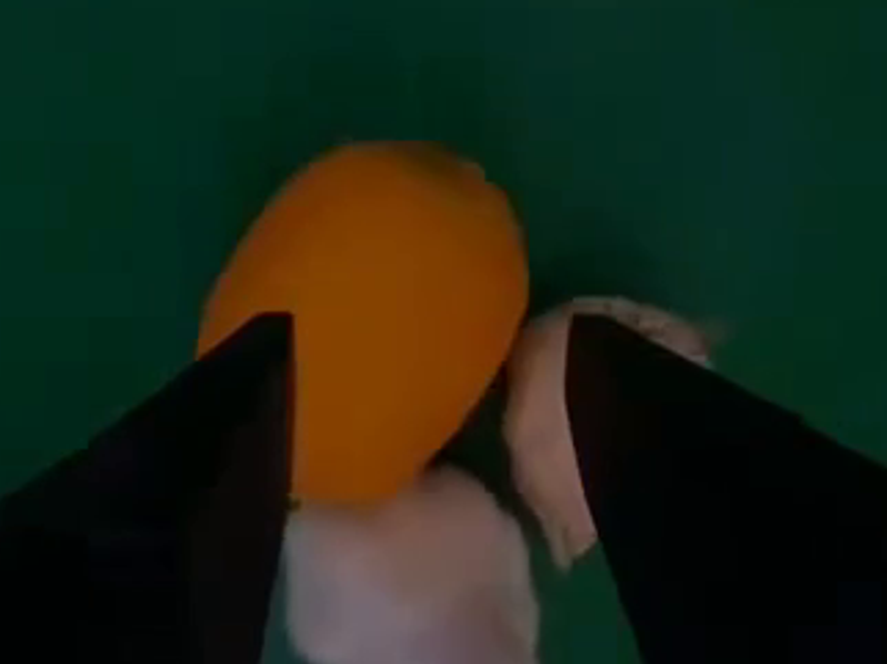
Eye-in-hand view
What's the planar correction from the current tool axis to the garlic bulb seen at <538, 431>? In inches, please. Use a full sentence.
It's 1.1 in to the right and 2.1 in down in the gripper's frame.

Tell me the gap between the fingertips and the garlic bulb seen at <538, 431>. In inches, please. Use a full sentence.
The garlic bulb seen at <538, 431> lies roughly 3.5 in from the fingertips.

